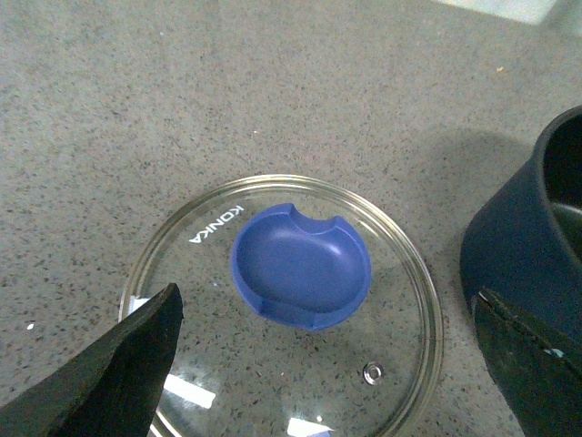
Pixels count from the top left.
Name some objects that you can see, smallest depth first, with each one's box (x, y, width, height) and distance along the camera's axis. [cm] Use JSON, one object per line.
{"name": "dark blue pot", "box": [460, 107, 122, 237], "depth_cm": 16.4}
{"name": "glass pot lid", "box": [120, 175, 323, 262], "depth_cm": 17.5}

